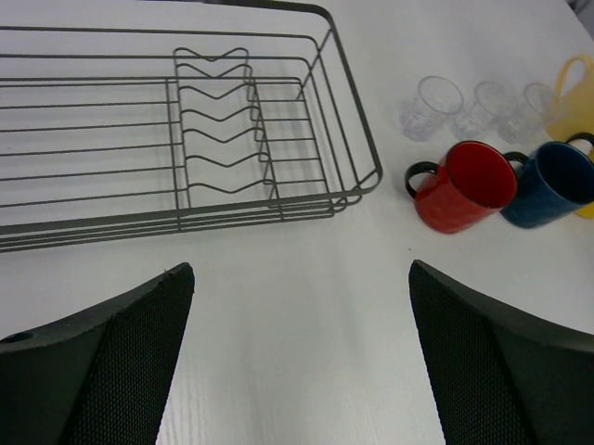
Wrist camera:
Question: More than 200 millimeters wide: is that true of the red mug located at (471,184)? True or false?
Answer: false

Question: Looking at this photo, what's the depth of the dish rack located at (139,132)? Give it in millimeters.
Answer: 426

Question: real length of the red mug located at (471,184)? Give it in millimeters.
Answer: 142

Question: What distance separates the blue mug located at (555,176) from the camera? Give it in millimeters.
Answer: 474

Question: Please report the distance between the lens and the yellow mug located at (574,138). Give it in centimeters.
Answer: 49.3

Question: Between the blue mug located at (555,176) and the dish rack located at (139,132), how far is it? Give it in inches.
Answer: 20.9

